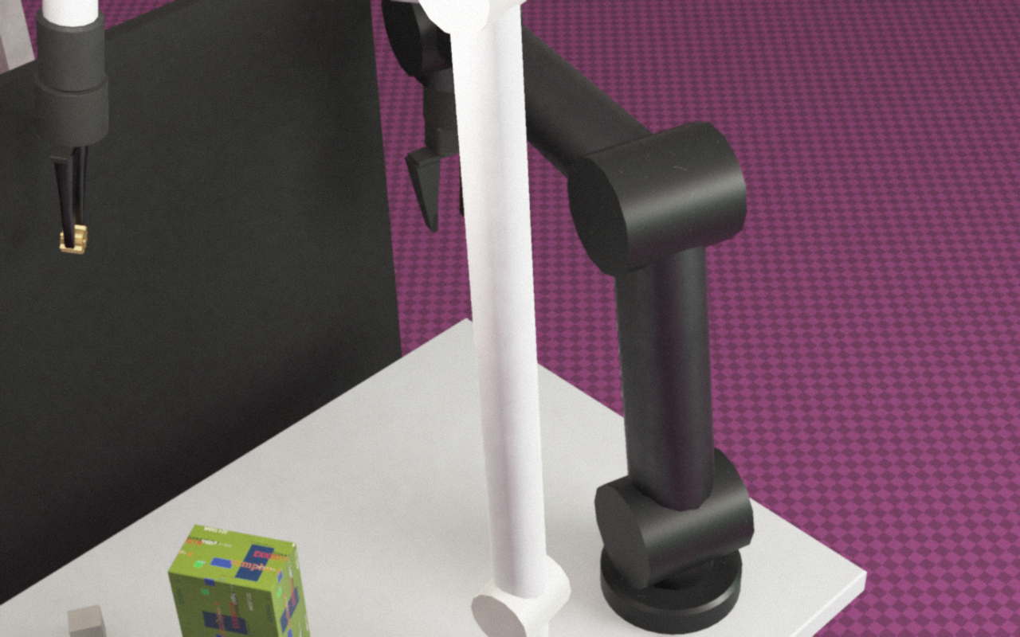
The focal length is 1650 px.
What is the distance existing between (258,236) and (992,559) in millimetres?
1479

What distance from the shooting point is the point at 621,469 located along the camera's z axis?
5.786ft

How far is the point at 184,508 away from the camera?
173.6 centimetres

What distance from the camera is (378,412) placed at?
184.6 cm

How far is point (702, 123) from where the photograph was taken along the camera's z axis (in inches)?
55.07

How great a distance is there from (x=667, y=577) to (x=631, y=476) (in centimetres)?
10.2

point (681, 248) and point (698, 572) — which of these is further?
point (698, 572)

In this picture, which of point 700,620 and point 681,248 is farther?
point 700,620

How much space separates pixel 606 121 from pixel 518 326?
0.894ft

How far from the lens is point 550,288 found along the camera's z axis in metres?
3.353

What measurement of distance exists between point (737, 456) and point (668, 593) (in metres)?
1.398

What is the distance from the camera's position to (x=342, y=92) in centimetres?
186.6

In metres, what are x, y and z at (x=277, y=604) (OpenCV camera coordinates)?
(-0.204, 0.251, 1.447)

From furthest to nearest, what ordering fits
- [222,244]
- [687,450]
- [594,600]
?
[222,244] > [594,600] > [687,450]

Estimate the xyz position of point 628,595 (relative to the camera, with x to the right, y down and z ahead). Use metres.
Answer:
(0.113, 0.265, 1.578)

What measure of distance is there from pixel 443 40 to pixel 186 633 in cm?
63.1

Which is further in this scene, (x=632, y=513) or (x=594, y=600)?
(x=594, y=600)

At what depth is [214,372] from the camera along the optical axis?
75.57 inches

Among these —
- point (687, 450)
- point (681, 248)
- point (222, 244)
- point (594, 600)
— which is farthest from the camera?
point (222, 244)

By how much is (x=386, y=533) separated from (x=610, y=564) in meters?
0.243

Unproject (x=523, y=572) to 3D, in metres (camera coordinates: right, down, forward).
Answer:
(0.012, 0.217, 1.403)

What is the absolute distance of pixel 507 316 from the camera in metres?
1.233

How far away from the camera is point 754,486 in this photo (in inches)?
113.87
